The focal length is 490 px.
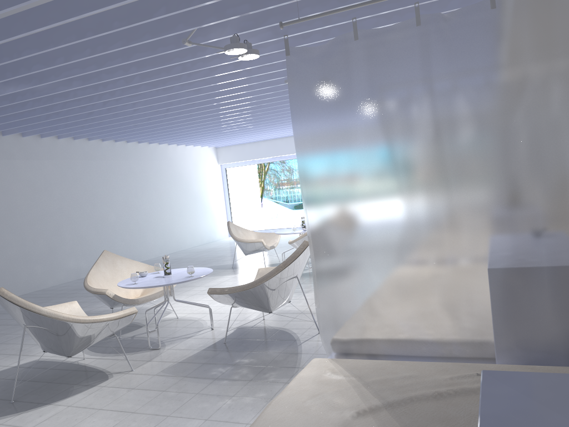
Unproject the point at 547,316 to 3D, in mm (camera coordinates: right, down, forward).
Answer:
(1079, 421, 2022)

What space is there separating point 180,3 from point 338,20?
1.31 metres

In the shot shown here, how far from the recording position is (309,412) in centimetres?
173

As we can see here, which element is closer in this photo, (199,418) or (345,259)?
(345,259)

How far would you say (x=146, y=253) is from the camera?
34.0 feet

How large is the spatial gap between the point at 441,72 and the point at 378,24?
7.63ft

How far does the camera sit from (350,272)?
92.5 inches

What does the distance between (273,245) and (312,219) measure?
5.40 metres

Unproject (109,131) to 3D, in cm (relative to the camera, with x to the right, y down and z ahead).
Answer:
(-302, -141, 849)

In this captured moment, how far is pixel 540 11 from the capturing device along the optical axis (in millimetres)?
1931

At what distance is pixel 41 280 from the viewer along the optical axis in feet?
26.2

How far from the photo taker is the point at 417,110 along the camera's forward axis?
215 cm

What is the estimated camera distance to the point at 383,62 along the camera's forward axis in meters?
2.20

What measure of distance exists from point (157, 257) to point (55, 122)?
168 inches

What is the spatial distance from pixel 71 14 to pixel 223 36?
1178 mm

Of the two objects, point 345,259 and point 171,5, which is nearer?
point 345,259

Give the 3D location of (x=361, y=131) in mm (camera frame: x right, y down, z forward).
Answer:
(353, -376, 2262)

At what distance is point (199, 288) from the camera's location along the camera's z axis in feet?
21.3

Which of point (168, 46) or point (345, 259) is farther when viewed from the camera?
point (168, 46)

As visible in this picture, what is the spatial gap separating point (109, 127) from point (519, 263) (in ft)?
24.0

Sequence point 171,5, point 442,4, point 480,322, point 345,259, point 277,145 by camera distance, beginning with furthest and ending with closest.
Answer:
1. point 277,145
2. point 442,4
3. point 171,5
4. point 345,259
5. point 480,322

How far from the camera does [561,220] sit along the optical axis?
1980mm

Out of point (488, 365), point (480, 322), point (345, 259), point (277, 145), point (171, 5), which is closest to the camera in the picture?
point (488, 365)
